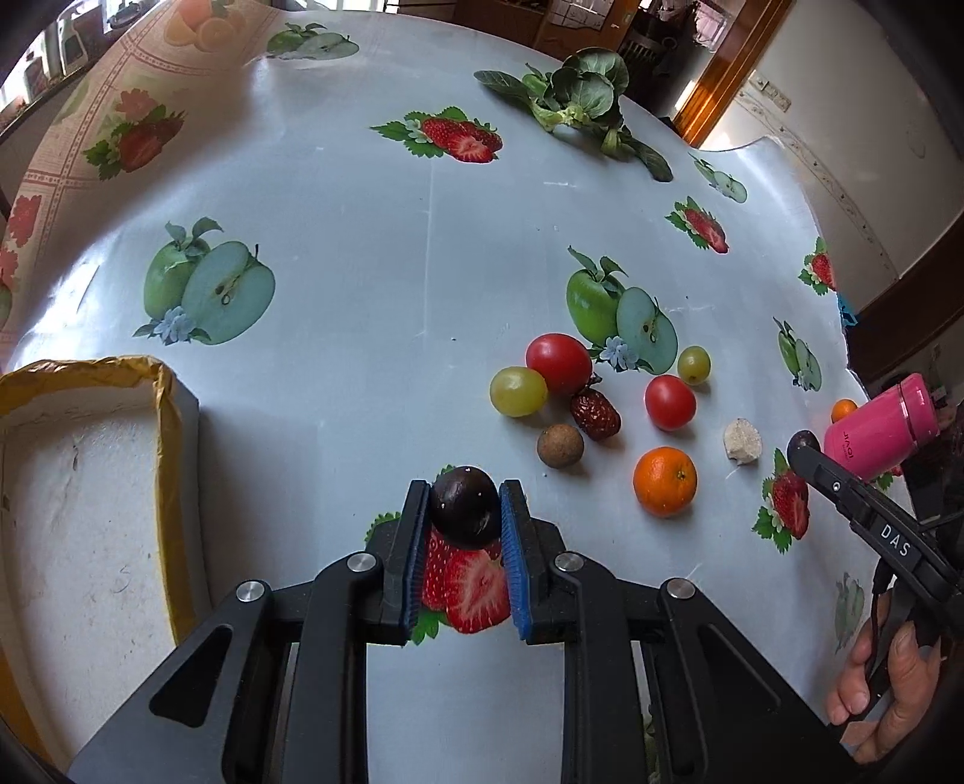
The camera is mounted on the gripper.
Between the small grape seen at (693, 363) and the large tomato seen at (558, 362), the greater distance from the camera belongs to the small grape.
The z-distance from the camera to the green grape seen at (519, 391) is 16.3 centimeters.
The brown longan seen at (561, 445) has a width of 2.2 centimeters.
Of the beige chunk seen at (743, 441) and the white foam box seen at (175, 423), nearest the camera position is the white foam box.
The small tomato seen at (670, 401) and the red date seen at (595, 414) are 5.0 centimeters apart.
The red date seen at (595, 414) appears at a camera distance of 17.3 centimeters.
